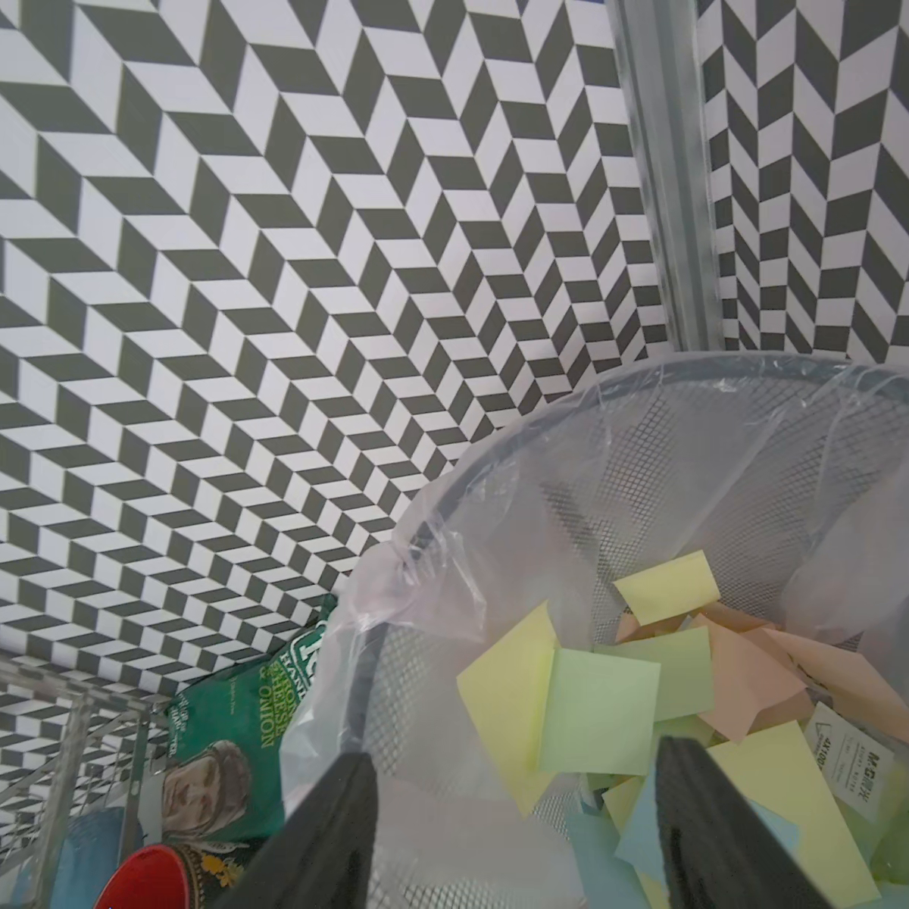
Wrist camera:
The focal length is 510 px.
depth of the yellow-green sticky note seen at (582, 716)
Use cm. 22.3
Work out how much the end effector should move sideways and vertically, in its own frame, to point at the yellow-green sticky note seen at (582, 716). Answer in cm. 5.3 to the right and 10.4 down
